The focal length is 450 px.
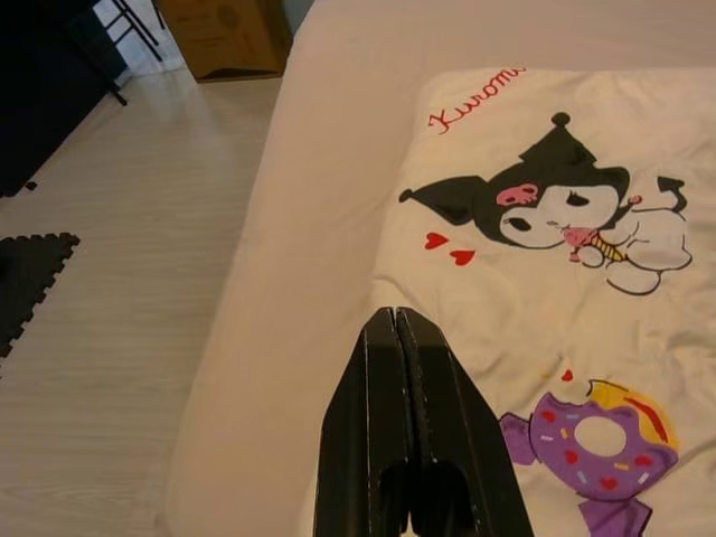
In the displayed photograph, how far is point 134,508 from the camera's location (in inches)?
34.87

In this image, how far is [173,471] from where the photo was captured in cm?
49.5

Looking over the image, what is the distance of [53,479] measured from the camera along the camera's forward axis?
951 millimetres

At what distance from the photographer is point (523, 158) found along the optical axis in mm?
512

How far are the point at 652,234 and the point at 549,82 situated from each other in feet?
0.886

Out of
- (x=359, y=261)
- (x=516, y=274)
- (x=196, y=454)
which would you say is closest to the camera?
(x=516, y=274)

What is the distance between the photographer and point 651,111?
51.0 cm

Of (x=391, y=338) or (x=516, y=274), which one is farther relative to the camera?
(x=516, y=274)

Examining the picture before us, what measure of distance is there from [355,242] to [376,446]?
0.544 metres

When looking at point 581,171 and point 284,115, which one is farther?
point 284,115

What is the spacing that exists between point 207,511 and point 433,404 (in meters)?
0.474

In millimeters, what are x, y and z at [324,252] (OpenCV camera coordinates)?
(-57, -23, 614)

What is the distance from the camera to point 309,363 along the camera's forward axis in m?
0.524

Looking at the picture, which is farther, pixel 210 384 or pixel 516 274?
pixel 210 384

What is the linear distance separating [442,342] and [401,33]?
0.961 m

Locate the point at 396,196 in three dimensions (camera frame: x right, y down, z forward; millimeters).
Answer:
(35, -87, 541)

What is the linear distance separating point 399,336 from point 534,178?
448mm

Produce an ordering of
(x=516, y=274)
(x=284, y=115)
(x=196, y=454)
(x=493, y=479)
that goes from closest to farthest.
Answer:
(x=493, y=479) → (x=516, y=274) → (x=196, y=454) → (x=284, y=115)

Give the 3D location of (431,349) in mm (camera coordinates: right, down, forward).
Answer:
(12, 15, 86)

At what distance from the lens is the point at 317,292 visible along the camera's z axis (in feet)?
1.907

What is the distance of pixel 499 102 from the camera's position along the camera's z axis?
1.885 ft

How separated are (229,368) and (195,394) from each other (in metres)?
0.050

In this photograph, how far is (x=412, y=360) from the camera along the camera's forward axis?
84mm
